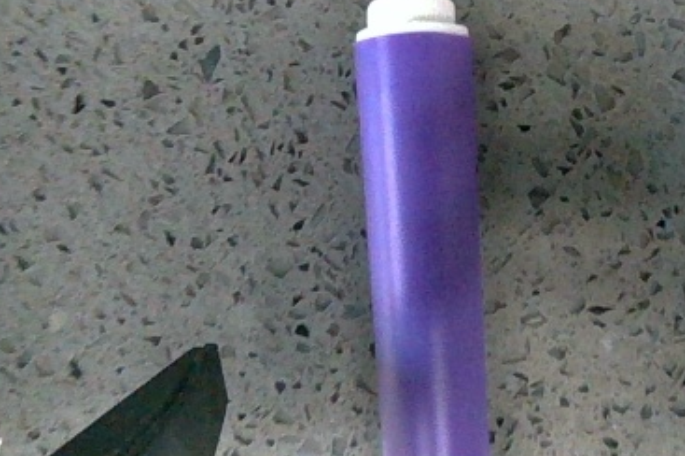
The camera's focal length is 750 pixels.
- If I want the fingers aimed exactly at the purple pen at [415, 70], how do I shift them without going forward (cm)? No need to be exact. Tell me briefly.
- That's 1 cm left and 4 cm up.
